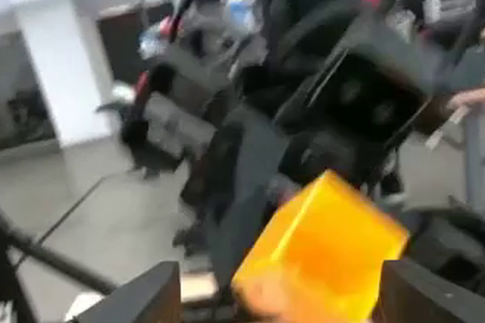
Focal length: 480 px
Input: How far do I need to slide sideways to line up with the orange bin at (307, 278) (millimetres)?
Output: Best guess: 11 mm to the right.
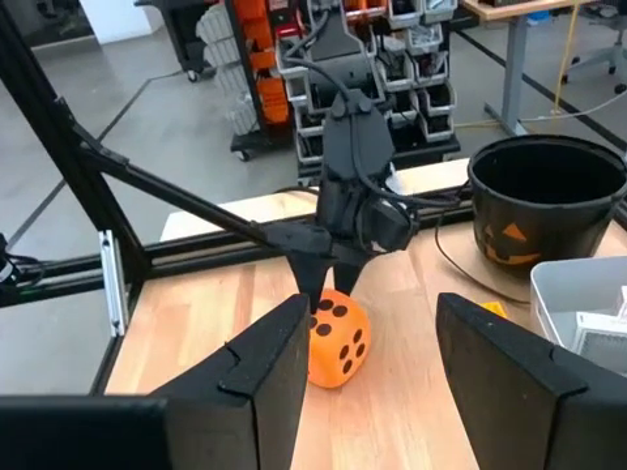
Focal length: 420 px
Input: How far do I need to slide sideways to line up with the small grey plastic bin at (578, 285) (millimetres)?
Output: Best guess: 263 mm to the right.
